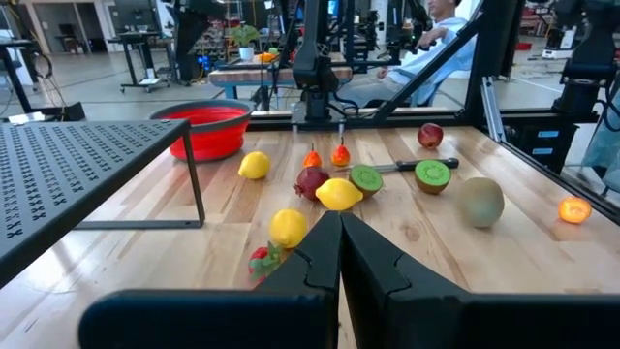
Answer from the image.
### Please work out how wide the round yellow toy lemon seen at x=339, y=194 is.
45 mm

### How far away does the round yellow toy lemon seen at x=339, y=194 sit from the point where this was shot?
411 mm

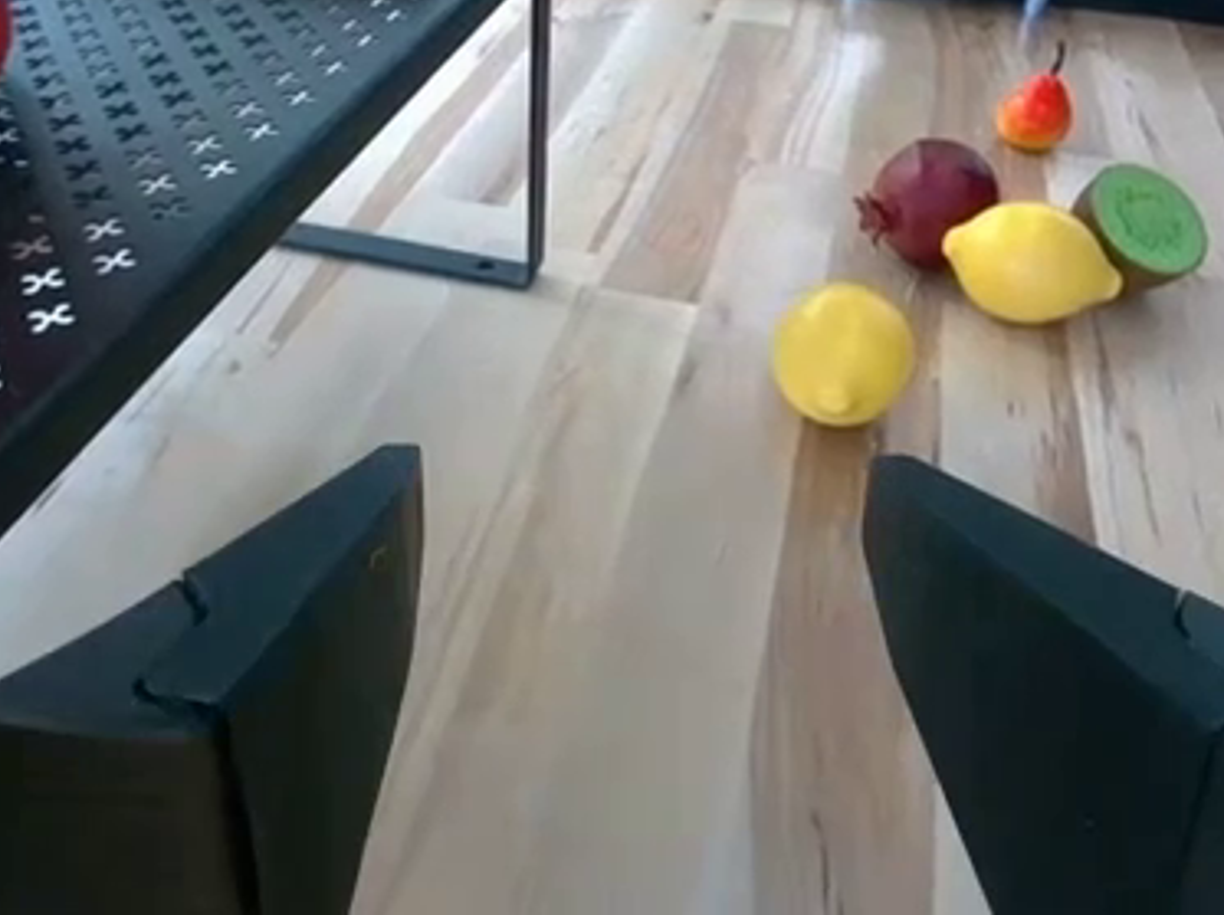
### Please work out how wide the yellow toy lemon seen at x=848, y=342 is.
45 mm

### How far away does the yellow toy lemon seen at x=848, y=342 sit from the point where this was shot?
327 mm

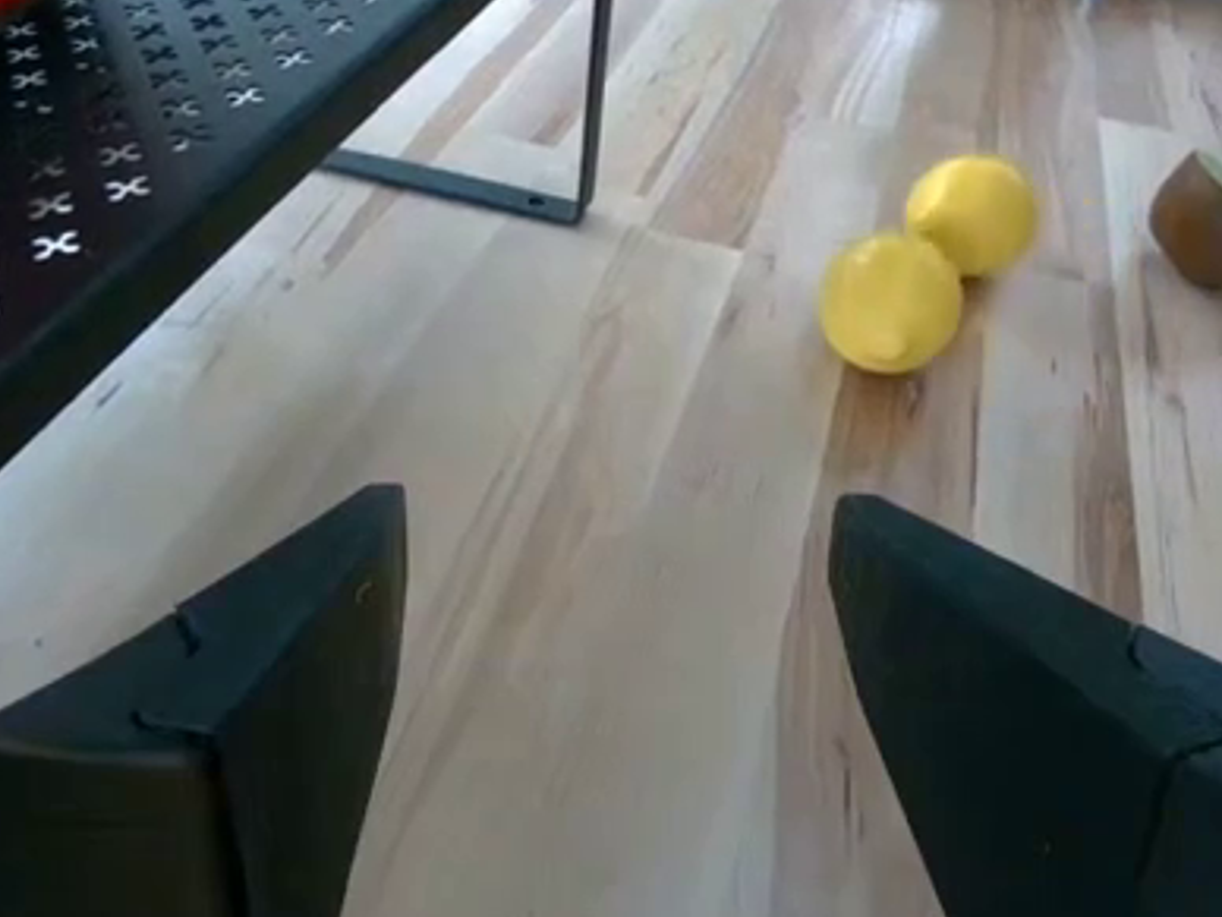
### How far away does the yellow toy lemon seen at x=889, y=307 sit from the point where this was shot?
313 mm

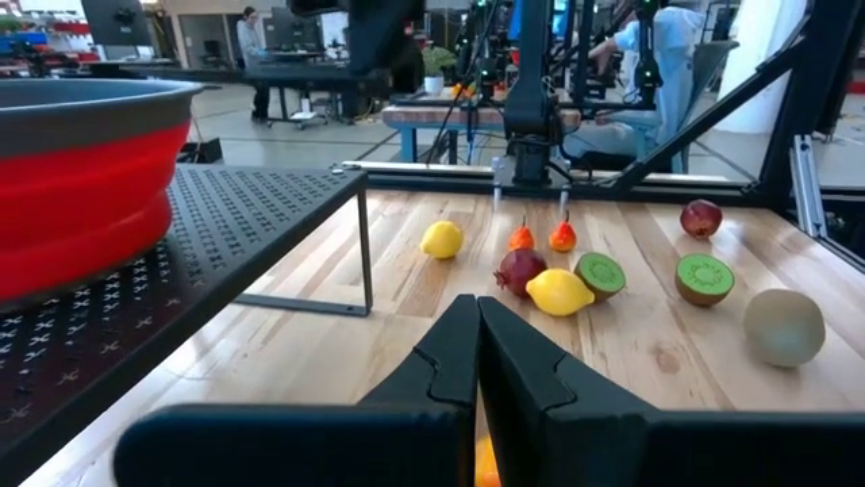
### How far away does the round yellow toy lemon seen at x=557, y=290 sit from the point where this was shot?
402 mm

